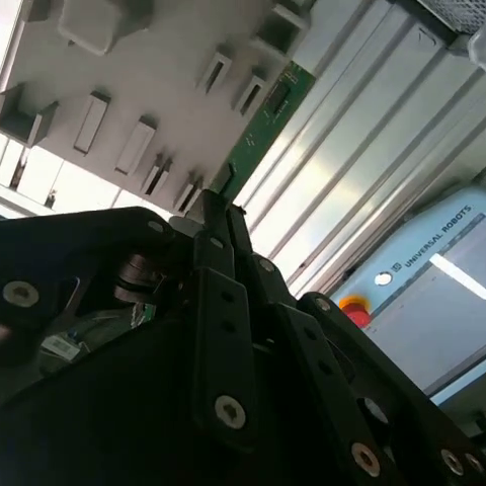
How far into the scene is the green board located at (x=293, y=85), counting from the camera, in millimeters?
154 millimeters
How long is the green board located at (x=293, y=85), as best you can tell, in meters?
0.058 meters
